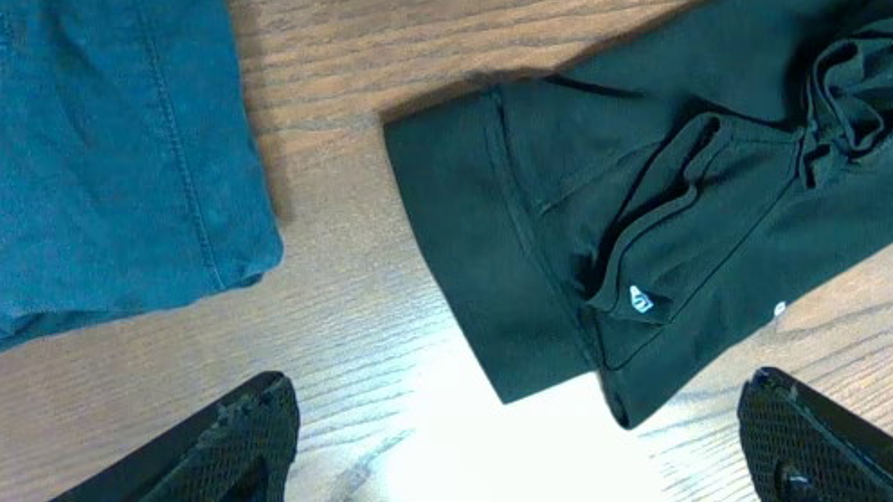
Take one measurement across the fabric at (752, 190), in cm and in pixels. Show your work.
Physical span ≈ 20.9 cm
Opposite edges: (679, 15), (797, 298)
Apparent span = √((797 − 679)² + (298 − 15)²) = 307 px
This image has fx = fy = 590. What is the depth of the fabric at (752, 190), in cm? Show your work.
Distance = focal length × physical span ÷ apparent span = 590 × 20.9 ÷ 307 = 40.2 cm
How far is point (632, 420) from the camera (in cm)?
37.4
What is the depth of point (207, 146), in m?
0.285
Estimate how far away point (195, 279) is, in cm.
27.8
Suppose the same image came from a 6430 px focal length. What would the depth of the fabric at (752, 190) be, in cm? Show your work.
Distance = focal length × physical span ÷ apparent span = 6430 × 20.9 ÷ 307 = 437.7 cm
